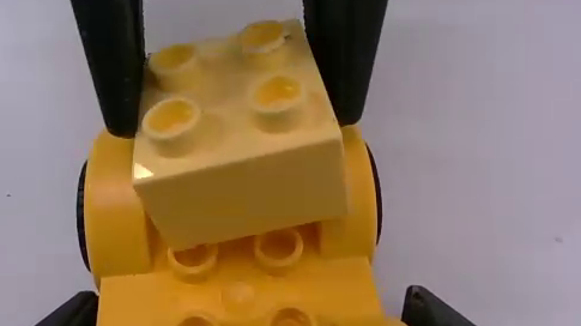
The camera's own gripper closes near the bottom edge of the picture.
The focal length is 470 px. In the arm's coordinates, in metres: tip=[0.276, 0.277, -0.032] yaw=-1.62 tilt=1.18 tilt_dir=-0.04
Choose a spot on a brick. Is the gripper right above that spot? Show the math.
Brick: at (237, 140)
Going straight down, the gripper lands at: (251, 316)
Offset right in the picture ≈ -0.002 m
Offset up in the picture ≈ 0.013 m
Picture right, in the arm's axes = (cos(yaw), sin(yaw)) = (cos(-1.62), sin(-1.62)) = (-0.049, -0.999)
Picture up, in the arm's axes = (-sin(yaw), cos(yaw)) = (0.999, -0.049)
Move = offset right × picture right + offset up × picture up = -0.002 × (-0.049, -0.999) + 0.013 × (0.999, -0.049) = (0.013, 0.001) m
Goal = tip + move = (0.276, 0.277) + (0.013, 0.001) = (0.289, 0.278) m
Distance to move = √(0.013² + 0.001²) = 0.013 m
Lined up (within 0.02 m)? 0.013 < 0.02, so yes
